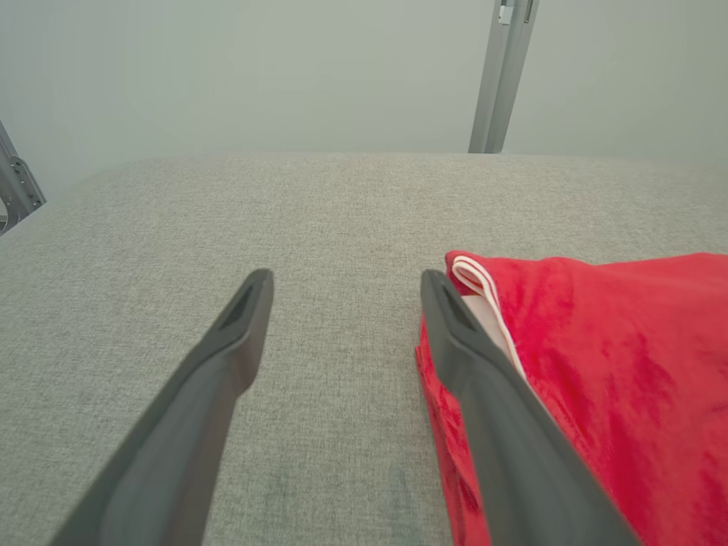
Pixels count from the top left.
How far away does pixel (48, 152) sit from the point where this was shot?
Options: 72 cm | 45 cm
72 cm
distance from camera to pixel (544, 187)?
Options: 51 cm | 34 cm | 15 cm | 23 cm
34 cm
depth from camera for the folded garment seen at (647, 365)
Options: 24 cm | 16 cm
16 cm
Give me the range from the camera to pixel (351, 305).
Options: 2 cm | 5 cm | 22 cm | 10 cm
22 cm
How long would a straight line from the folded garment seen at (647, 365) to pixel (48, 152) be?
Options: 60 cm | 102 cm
102 cm
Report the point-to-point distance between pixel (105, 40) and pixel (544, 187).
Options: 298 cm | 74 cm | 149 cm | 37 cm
74 cm
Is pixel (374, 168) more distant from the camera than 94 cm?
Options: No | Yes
No
